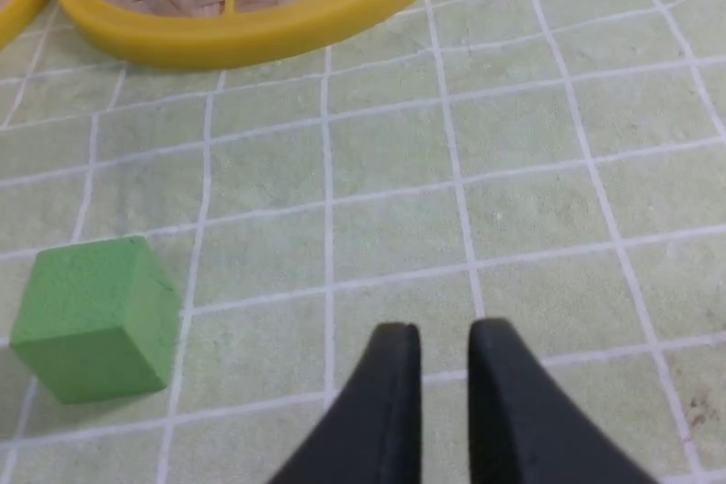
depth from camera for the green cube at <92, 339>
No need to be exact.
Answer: About 24 centimetres from the camera.
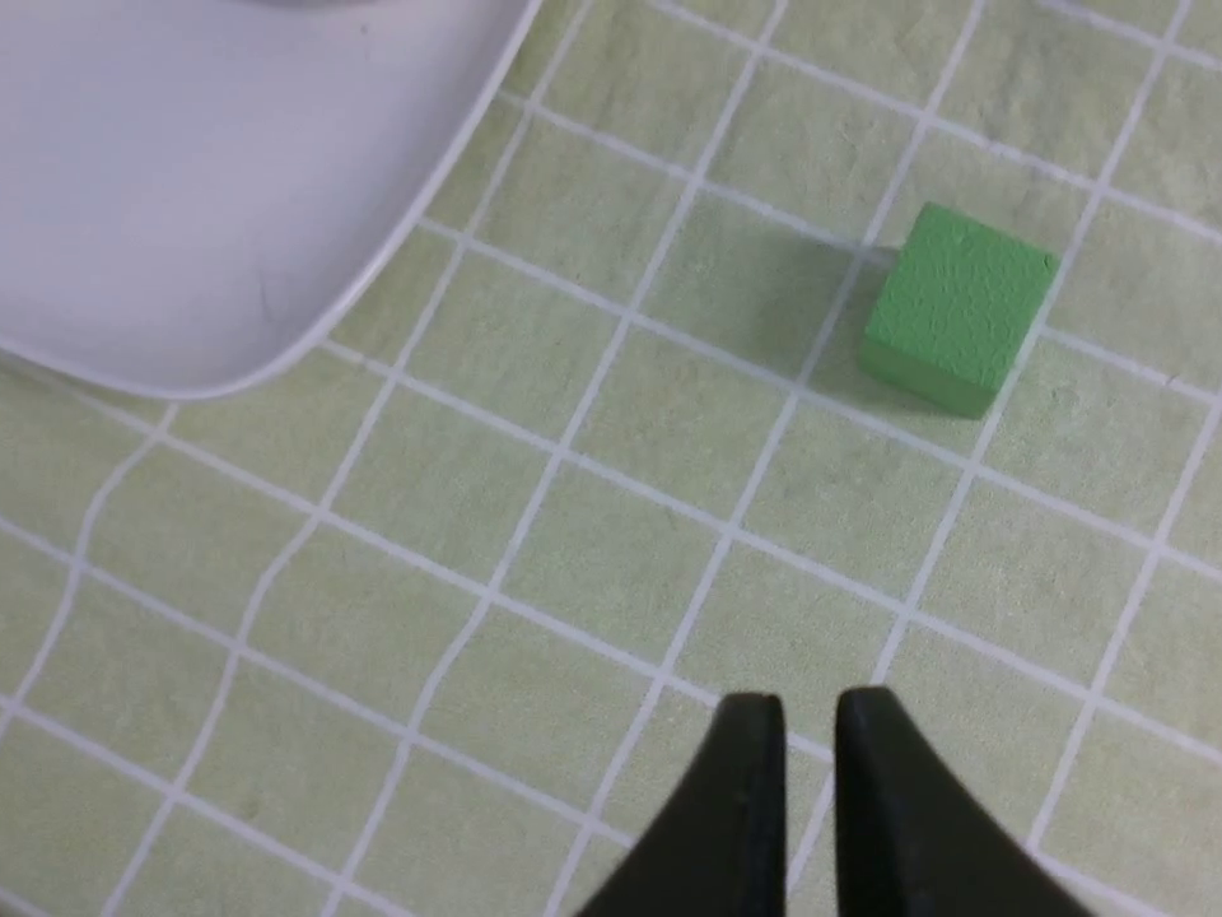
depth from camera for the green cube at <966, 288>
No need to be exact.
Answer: About 27 centimetres from the camera.
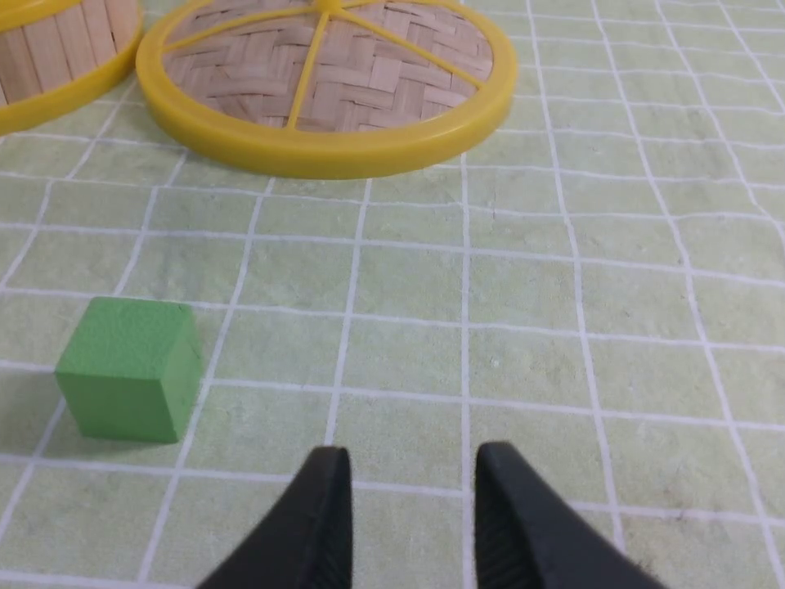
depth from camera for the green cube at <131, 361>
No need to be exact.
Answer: About 24 centimetres from the camera.
